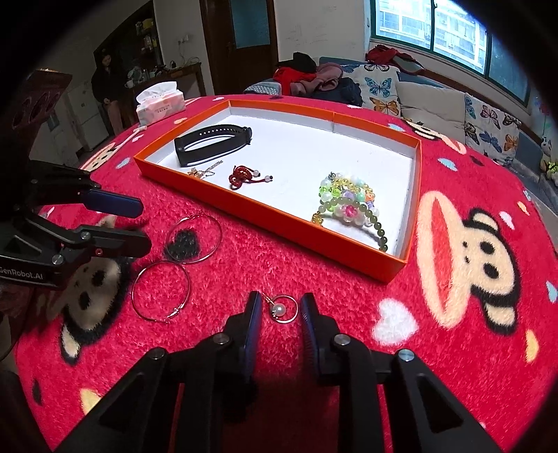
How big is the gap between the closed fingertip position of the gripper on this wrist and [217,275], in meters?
0.048

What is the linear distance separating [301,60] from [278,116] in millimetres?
1357

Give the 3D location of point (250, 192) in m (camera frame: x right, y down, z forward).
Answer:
(-0.026, -0.044, 0.189)

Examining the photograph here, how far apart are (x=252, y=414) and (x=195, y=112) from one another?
514mm

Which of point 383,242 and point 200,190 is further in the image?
point 200,190

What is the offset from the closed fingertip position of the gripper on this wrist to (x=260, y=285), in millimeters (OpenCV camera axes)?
(-14, -7, 7)

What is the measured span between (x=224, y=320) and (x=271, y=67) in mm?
2447

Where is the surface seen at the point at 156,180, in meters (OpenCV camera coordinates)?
(-0.144, -0.071, 0.214)

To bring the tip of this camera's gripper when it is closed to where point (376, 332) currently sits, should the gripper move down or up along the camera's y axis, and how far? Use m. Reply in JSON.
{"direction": "down", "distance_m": 0.019}

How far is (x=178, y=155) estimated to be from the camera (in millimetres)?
212

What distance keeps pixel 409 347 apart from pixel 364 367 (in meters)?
0.069

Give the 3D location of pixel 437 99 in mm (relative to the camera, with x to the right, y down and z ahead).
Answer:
(1148, -1028, 969)

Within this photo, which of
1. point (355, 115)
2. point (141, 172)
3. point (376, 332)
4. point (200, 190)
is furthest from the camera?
point (355, 115)

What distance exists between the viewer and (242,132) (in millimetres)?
228

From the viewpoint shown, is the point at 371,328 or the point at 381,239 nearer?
the point at 371,328

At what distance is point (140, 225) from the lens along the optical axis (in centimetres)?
17.4

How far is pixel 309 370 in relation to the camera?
10.2 centimetres

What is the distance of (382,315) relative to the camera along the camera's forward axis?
118 mm

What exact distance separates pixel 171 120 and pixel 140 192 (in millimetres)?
278

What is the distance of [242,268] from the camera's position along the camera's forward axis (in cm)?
14.6

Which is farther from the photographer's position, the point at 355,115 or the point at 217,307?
the point at 355,115

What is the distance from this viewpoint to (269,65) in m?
1.694

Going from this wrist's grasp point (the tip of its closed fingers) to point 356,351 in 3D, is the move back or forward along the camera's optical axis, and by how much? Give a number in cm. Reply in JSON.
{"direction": "back", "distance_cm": 6.0}

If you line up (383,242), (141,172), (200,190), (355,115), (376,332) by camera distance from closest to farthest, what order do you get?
(376,332), (383,242), (200,190), (141,172), (355,115)

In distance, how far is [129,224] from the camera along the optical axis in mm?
176

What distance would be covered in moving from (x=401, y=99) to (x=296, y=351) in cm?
175.3

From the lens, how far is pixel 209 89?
6.648ft
